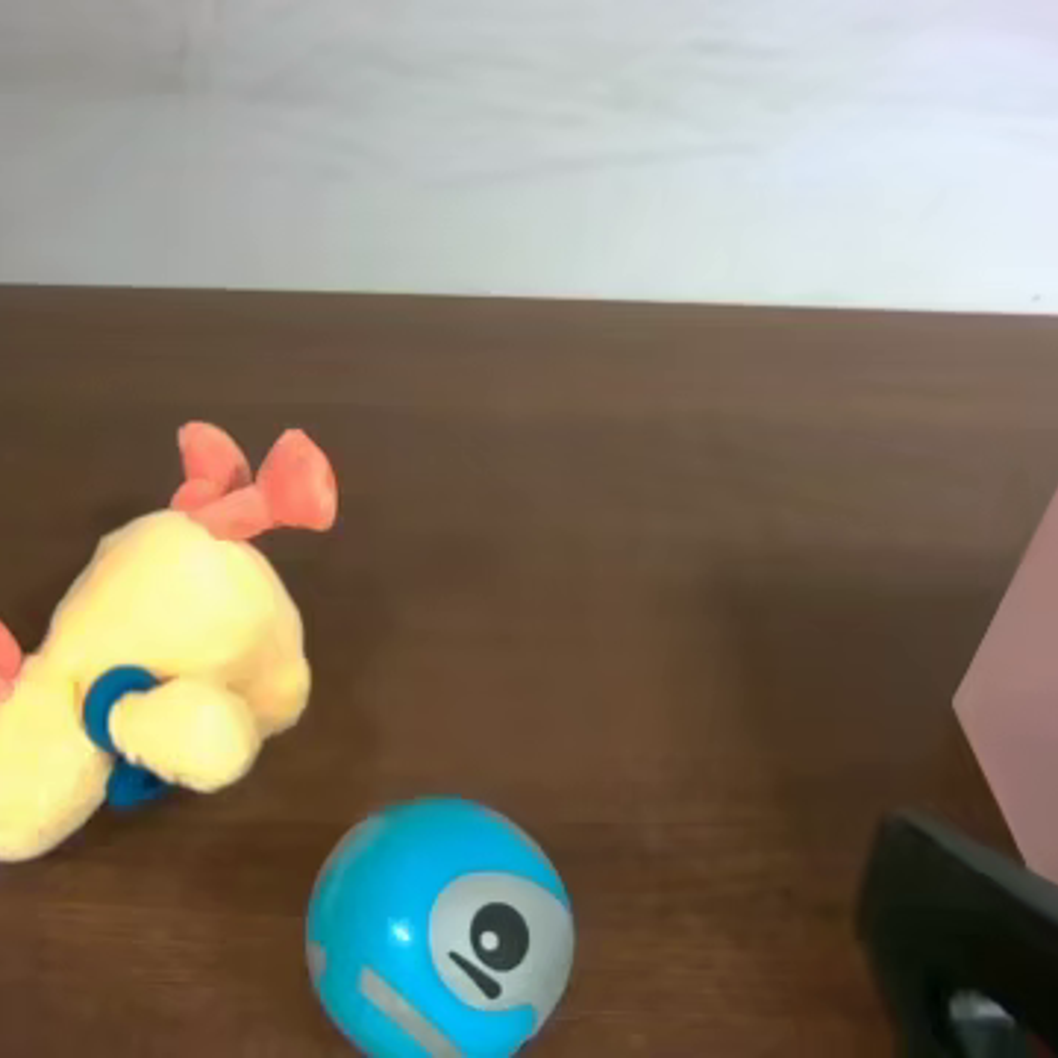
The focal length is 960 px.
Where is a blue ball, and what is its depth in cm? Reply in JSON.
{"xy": [436, 900], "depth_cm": 19.0}
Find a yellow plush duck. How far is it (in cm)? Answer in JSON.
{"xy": [163, 680], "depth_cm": 25.9}
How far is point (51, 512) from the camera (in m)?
0.399
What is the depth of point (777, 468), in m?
0.437
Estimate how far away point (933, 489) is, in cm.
42.5
